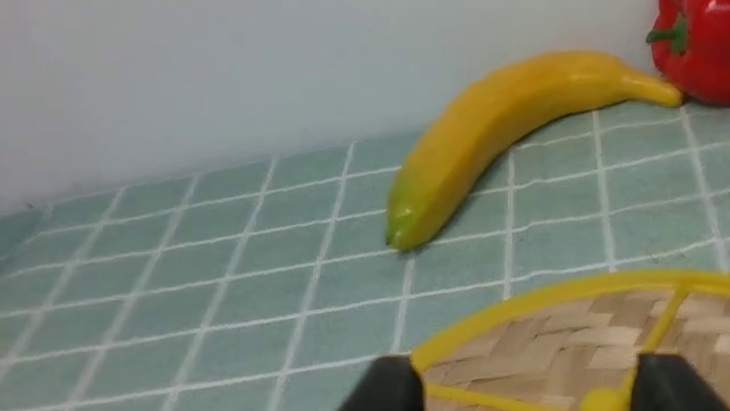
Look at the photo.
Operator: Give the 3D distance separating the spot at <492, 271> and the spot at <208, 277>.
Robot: 5.8in
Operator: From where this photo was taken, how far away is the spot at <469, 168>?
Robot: 19.5in
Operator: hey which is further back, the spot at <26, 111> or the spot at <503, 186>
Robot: the spot at <26, 111>
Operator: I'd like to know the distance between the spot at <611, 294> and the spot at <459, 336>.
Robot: 2.4in
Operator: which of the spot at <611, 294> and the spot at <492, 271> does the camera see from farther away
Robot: the spot at <492, 271>
